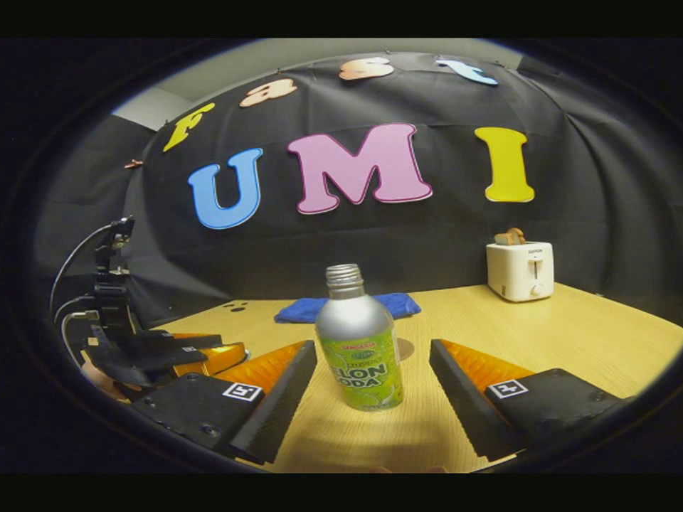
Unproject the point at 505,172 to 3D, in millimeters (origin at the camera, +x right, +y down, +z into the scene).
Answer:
(472, -290, 494)

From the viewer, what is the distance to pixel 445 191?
55.3 cm

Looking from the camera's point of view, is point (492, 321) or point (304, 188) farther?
point (304, 188)

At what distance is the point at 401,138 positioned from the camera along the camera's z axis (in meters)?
0.544

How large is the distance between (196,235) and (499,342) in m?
0.863

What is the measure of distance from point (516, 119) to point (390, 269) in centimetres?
74.3

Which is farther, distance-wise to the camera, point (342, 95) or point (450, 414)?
point (342, 95)

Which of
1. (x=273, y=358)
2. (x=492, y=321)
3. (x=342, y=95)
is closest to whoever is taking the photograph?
(x=273, y=358)

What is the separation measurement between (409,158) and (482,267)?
42.9 cm

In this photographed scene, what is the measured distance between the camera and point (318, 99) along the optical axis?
58.2cm

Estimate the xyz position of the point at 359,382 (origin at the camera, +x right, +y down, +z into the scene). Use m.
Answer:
(0.013, 0.129, 0.174)

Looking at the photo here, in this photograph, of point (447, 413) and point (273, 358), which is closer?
point (273, 358)

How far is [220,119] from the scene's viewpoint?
22.70 inches

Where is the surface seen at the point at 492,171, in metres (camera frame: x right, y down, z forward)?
(0.430, -0.288, 0.508)

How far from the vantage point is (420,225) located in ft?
1.945

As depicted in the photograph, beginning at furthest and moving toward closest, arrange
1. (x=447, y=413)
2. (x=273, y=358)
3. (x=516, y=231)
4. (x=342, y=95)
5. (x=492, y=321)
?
(x=342, y=95) → (x=516, y=231) → (x=492, y=321) → (x=447, y=413) → (x=273, y=358)

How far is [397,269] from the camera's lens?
63.9 cm

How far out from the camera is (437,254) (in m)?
0.607

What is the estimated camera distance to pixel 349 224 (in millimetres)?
627

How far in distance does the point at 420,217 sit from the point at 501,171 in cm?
31.2

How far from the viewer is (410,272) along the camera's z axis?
2.086 ft

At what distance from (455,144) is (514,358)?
0.622m

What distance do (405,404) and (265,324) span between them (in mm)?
419
